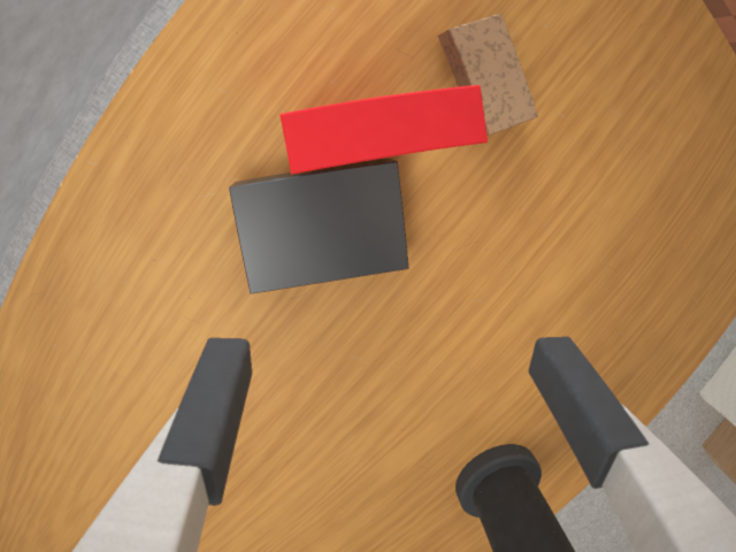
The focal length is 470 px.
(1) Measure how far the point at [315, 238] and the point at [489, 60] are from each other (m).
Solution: ~0.170 metres.
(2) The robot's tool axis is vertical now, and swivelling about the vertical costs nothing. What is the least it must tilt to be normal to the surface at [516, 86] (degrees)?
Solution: ~0 deg.
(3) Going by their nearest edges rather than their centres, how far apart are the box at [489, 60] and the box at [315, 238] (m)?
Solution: ~0.067 metres.
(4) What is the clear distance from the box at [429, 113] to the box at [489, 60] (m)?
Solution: ~0.040 metres.
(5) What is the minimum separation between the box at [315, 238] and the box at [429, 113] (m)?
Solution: ~0.013 metres.
